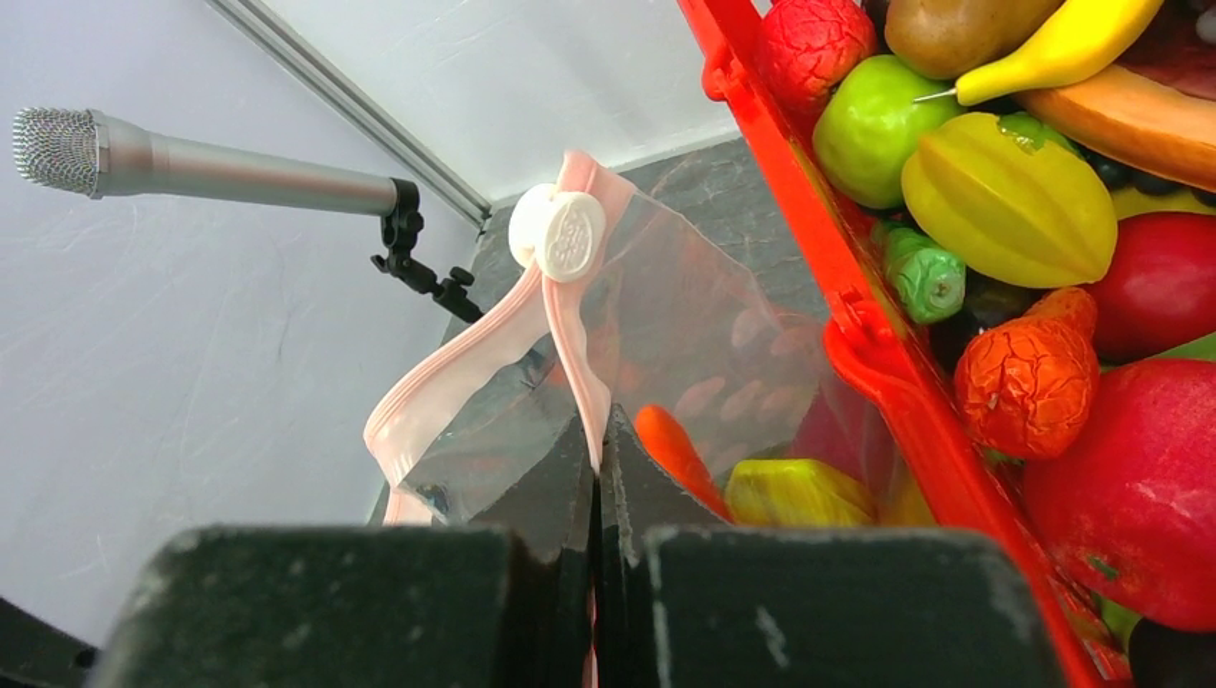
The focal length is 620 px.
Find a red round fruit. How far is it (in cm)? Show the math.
Position in the image: (1120, 500)
Opposite edges: (1119, 369), (1119, 604)
Apparent size = 604 − 369 = 235 px
True size ≈ 7.0 cm
Depth = focal length × true size / apparent size = 620 × 7.0 / 235 = 18.5 cm
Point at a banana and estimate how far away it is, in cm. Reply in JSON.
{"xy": [1079, 39], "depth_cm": 26.5}
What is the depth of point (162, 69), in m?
0.627
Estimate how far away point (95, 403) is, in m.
0.574
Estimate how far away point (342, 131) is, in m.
0.773
